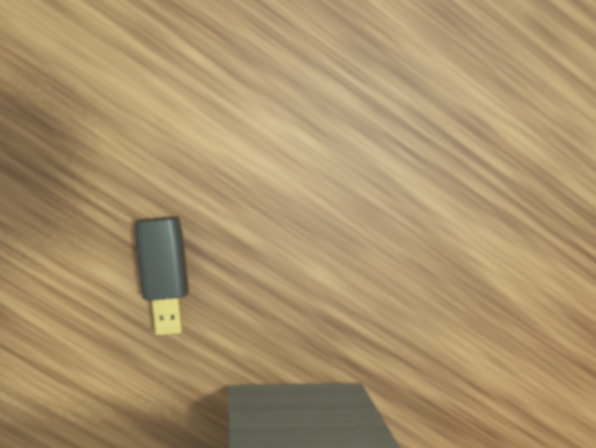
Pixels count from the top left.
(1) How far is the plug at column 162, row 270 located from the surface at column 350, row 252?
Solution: Close to 2.4 inches.
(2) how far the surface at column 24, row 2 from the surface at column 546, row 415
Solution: Estimated: 8.7 inches.
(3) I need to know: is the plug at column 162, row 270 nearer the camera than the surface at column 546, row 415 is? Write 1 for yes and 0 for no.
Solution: 1
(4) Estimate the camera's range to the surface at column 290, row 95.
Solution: Maybe 6.6 inches.
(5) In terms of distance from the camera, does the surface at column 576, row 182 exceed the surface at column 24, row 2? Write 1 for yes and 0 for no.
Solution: 1
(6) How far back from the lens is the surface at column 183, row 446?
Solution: It's roughly 7.0 inches from the lens.
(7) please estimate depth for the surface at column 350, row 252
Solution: Roughly 7.0 inches.
